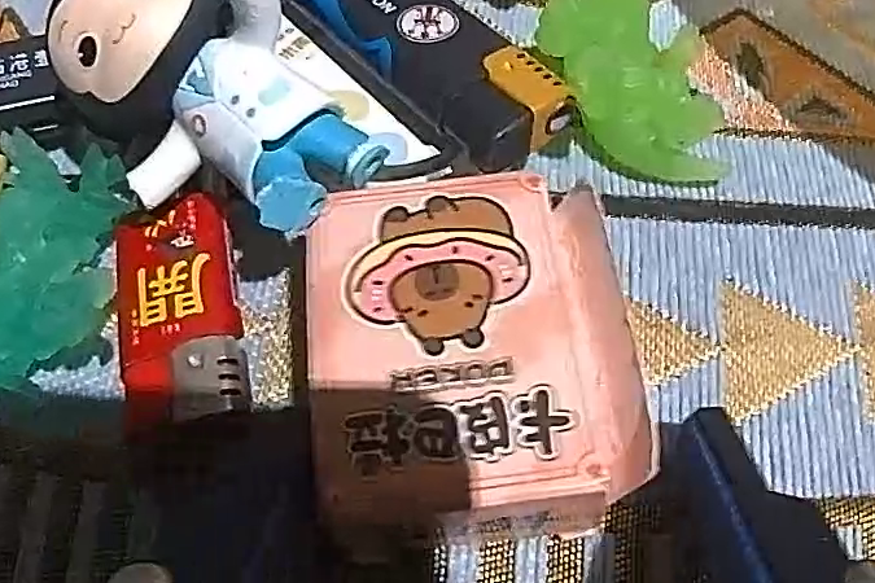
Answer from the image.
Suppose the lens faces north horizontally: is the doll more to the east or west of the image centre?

west

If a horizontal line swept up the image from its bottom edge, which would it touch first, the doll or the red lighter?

the red lighter

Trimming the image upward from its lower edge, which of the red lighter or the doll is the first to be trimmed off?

the red lighter

